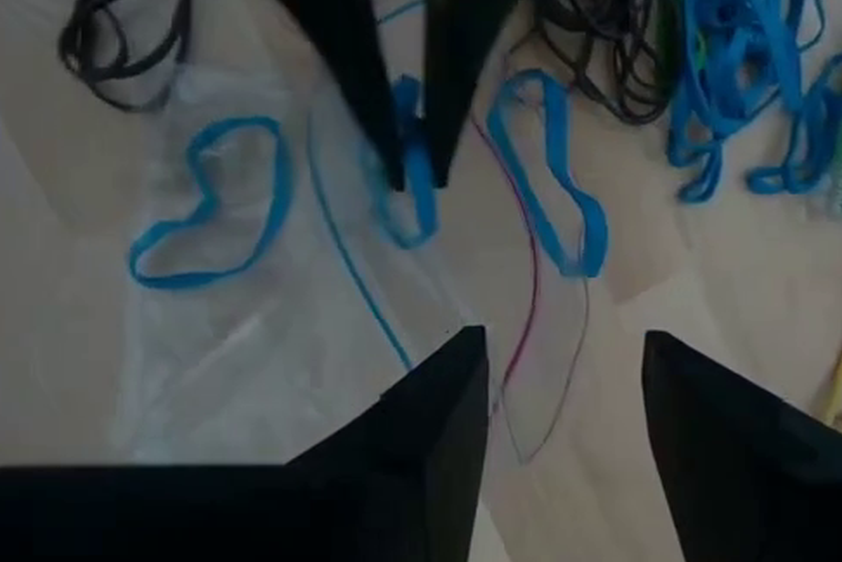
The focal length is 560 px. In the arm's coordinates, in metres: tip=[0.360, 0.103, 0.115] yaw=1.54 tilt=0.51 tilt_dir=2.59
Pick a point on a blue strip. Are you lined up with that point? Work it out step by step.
Blue strip: at (186, 280)
Where the gripper would land: (454, 329)
Gap right in the picture ≈ -0.096 m
Gap up in the picture ≈ 0.017 m
Picture right, in the arm's axes = (cos(yaw), sin(yaw)) = (cos(1.54), sin(1.54)) = (0.031, 1.000)
Picture up, in the arm's axes = (-sin(yaw), cos(yaw)) = (-1.000, 0.031)
Move = gap right * picture right + gap up * picture up = -0.096 * (0.031, 1.000) + 0.017 * (-1.000, 0.031) = (-0.020, -0.095) m
Target = tip + move = (0.360, 0.103) + (-0.020, -0.095) = (0.340, 0.008) m
Length of the move = sqrt((-0.020)^2 + (-0.095)^2) = 0.097 m
Lined up (within 0.02 m)? 0.097 >= 0.02, so no
